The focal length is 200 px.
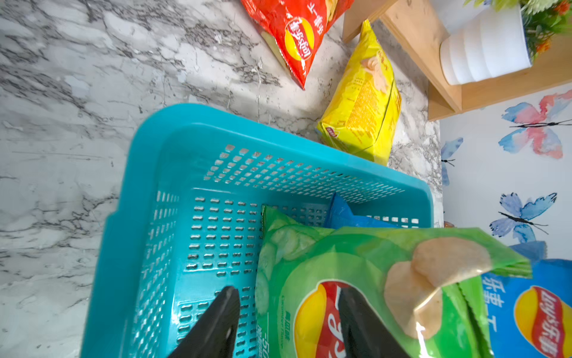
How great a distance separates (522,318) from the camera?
138 millimetres

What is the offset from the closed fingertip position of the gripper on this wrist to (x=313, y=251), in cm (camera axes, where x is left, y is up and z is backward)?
(-1.8, 0.5, -4.8)

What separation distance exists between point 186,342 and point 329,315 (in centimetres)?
8.0

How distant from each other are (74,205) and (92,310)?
11.7 centimetres

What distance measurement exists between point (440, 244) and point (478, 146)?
67.2cm

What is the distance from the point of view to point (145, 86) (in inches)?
7.55

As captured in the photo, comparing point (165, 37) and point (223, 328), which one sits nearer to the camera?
point (223, 328)

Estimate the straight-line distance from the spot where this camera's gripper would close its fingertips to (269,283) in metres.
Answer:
0.08

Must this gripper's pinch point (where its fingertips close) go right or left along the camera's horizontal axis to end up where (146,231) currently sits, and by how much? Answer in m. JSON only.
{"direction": "left", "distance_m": 0.073}

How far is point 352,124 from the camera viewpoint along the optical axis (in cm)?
25.3

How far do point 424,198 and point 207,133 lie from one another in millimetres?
278

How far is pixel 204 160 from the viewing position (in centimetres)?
16.1

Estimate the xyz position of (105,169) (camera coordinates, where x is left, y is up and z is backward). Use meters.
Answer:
(0.158, 0.011, -0.172)

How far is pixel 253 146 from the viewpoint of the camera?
0.474 feet

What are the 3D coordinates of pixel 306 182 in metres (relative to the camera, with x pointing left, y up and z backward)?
(-0.020, 0.000, -0.223)

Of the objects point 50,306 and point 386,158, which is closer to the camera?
point 50,306

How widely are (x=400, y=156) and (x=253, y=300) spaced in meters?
0.41

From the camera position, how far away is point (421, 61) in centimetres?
37.8

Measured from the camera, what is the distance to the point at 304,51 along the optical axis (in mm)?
242

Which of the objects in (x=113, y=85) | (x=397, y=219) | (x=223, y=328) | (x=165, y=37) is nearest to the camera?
(x=223, y=328)

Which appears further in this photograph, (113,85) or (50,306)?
(113,85)

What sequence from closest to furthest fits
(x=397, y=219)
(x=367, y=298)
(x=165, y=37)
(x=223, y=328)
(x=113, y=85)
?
(x=223, y=328), (x=367, y=298), (x=113, y=85), (x=165, y=37), (x=397, y=219)

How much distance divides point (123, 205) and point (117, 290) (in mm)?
37

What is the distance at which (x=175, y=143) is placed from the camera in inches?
4.84

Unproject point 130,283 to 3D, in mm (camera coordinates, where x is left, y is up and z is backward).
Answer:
(76, -45, -96)

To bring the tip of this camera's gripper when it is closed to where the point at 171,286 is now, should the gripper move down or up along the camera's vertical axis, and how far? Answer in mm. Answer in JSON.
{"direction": "down", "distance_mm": 41}

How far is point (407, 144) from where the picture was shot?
47.5 cm
